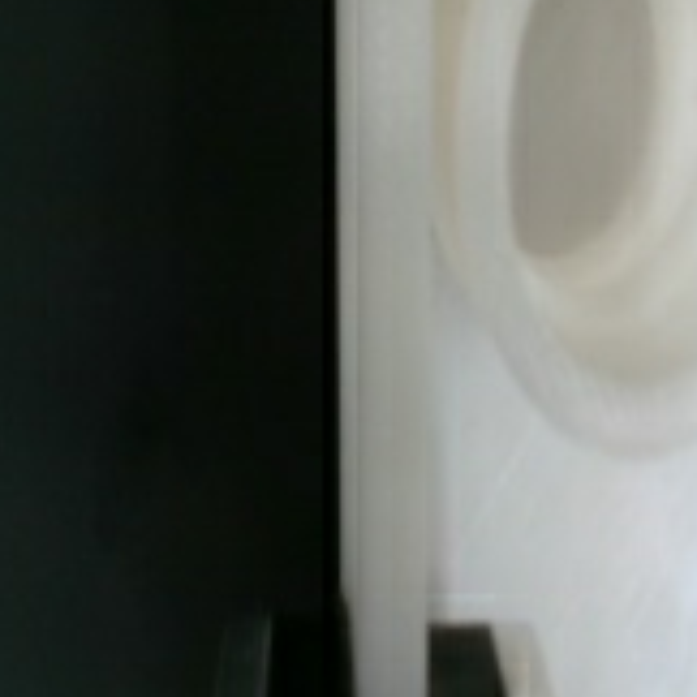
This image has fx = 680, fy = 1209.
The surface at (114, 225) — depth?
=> Around 8.8 cm.
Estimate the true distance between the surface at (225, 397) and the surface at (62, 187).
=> My estimate is 2.6 cm.
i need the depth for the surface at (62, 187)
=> Looks like 8.7 cm.
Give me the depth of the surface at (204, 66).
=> 8.6 cm or so.
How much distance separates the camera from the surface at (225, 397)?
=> I'd estimate 9.3 cm.
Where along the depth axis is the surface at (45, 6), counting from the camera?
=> Around 8.3 cm.
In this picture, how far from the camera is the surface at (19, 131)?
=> About 8.5 cm from the camera.
